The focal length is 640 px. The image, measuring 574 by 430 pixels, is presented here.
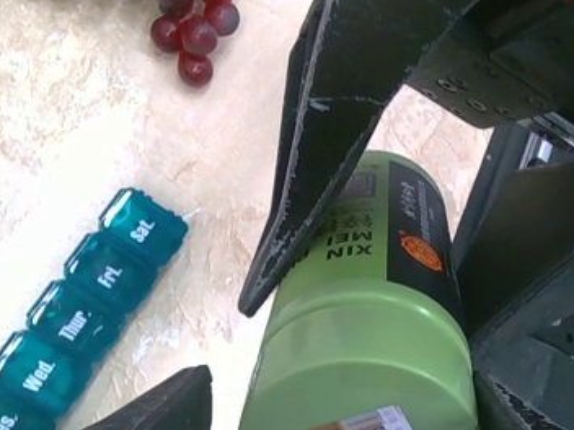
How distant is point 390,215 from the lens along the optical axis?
16.3 centimetres

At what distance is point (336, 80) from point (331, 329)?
48 mm

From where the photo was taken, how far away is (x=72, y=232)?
349 mm

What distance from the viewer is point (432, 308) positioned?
132 millimetres

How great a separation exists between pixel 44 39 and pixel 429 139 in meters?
0.241

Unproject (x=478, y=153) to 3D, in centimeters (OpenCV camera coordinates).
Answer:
(13.9, -4.4, 45.2)

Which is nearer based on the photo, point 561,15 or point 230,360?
point 561,15

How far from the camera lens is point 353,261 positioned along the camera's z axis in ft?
0.469

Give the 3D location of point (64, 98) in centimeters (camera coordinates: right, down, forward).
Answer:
(-11.8, -6.1, 36.6)

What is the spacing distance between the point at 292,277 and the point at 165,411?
0.049m

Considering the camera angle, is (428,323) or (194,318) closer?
(428,323)

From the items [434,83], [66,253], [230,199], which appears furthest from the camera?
[230,199]

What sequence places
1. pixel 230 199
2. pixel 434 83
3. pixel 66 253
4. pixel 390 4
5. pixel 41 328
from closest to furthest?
1. pixel 390 4
2. pixel 434 83
3. pixel 41 328
4. pixel 66 253
5. pixel 230 199

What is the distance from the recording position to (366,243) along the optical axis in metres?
0.149

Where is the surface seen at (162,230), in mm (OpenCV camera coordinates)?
(-63, 9, 340)

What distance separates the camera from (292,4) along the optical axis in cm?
43.0

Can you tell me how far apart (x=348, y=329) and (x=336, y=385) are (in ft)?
0.036

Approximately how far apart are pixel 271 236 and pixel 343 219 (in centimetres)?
2.0

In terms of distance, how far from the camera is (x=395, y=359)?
0.113m

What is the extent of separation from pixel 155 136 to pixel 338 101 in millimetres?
265

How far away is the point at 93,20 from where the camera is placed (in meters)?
0.383

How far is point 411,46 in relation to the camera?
11.0 cm

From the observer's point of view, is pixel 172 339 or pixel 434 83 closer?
pixel 434 83
